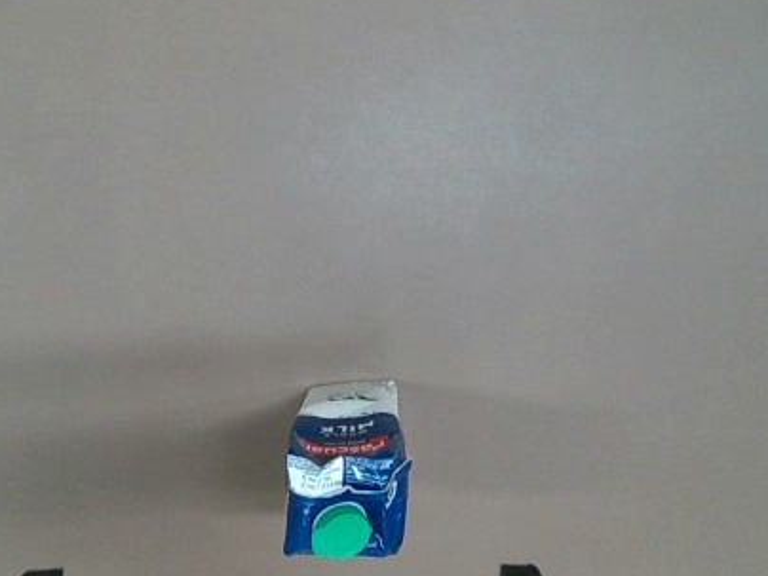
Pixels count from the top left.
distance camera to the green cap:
16 inches
